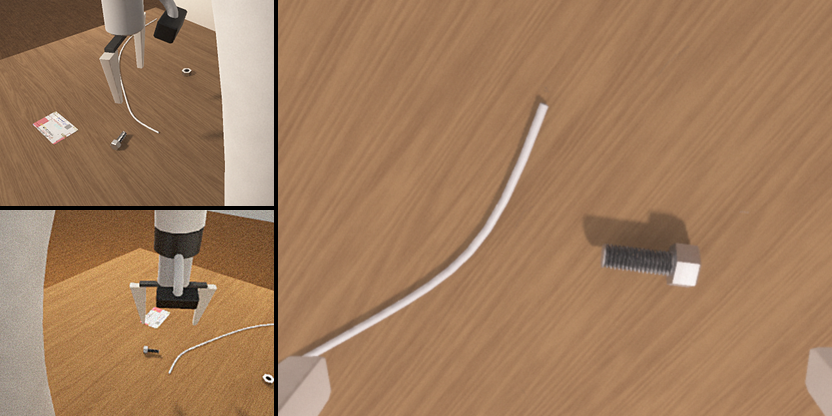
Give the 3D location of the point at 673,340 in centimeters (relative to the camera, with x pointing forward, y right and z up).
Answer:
(22.9, 5.1, -5.7)

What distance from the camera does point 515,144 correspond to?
204mm

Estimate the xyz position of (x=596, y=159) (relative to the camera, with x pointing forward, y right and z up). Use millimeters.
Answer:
(205, 16, 18)

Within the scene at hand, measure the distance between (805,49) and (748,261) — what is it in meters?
0.083

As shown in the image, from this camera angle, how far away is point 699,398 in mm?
239

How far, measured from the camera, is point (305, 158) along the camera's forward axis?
0.678ft

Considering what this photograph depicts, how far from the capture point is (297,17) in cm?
19.1

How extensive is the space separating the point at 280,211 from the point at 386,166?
0.048 meters

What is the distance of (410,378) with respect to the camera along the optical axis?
0.779 ft

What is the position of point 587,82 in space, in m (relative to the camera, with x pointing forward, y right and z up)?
(0.196, 0.012, 0.046)

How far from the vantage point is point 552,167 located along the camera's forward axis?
0.677ft

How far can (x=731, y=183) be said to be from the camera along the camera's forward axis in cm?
20.7

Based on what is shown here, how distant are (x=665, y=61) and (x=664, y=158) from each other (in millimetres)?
36

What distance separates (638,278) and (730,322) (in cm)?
4.5

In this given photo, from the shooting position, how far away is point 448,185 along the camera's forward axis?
8.24 inches

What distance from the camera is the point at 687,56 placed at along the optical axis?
19.3 centimetres

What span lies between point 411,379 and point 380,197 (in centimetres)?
8.5

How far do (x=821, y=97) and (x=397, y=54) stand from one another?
0.155 m
